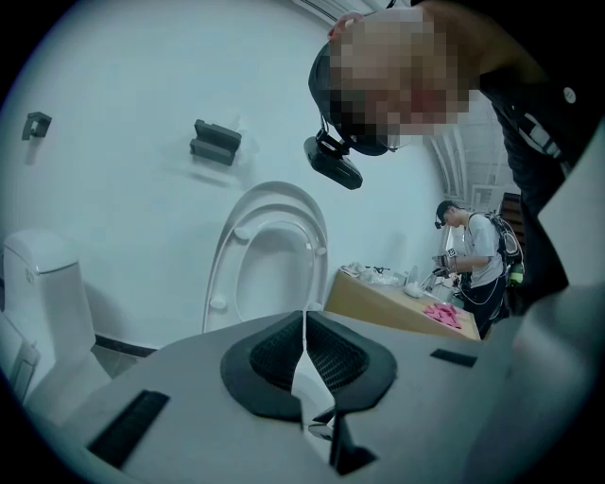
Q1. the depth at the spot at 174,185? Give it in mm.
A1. 413 millimeters

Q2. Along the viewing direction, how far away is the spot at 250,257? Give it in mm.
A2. 418 millimeters

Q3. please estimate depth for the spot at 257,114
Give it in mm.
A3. 494 millimeters

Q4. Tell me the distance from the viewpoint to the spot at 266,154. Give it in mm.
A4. 560 millimeters

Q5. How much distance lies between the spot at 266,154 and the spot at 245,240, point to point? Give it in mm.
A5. 428 millimeters

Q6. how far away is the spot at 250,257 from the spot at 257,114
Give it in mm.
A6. 610 millimeters

